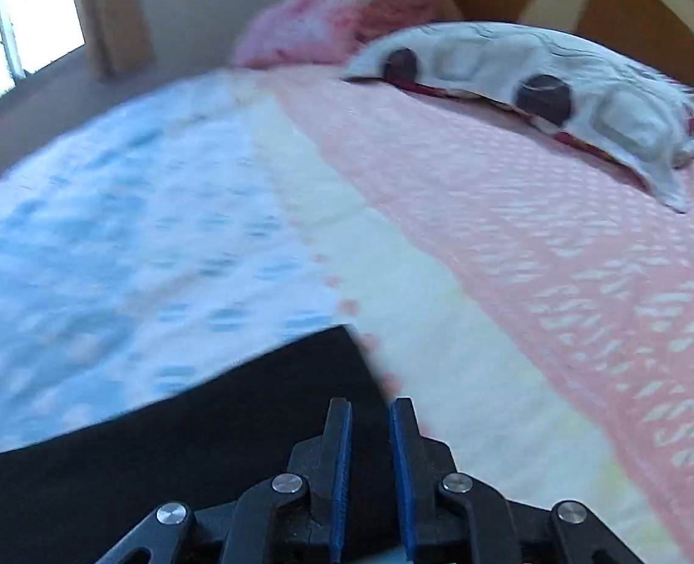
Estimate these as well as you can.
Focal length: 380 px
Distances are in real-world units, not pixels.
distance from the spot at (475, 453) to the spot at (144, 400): 20 cm
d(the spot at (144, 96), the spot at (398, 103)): 98 cm
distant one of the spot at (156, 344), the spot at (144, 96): the spot at (144, 96)
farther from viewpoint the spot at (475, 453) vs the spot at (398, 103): the spot at (398, 103)
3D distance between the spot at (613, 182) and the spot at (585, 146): 7 cm
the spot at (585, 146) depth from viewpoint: 36 cm
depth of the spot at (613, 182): 31 cm
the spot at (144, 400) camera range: 22 cm
